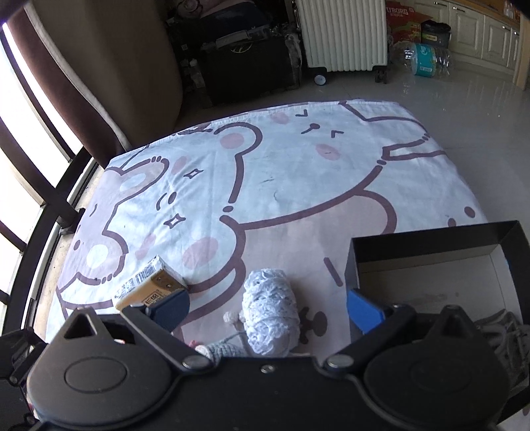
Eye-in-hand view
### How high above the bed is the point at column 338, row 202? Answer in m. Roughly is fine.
0.00

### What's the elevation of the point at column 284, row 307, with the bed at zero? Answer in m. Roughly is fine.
0.03

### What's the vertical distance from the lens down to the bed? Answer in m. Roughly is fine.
0.23

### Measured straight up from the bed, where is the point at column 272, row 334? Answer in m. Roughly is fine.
0.04

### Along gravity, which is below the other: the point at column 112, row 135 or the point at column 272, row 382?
point at column 112, row 135

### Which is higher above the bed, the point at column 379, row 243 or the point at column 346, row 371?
point at column 346, row 371

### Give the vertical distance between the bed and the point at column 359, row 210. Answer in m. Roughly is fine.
0.00

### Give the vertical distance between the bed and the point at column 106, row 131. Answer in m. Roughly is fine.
0.07

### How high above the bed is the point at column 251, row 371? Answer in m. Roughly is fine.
0.17

